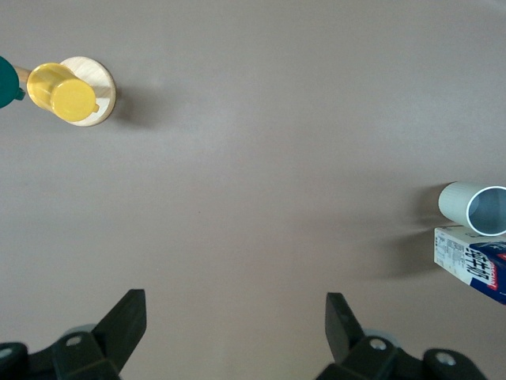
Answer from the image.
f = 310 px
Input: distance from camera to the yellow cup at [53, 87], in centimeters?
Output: Around 45 centimeters.
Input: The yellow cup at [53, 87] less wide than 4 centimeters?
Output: No.
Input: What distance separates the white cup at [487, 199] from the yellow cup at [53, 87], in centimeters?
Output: I'd say 74 centimeters.
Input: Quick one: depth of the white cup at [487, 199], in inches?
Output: 22 inches, roughly.
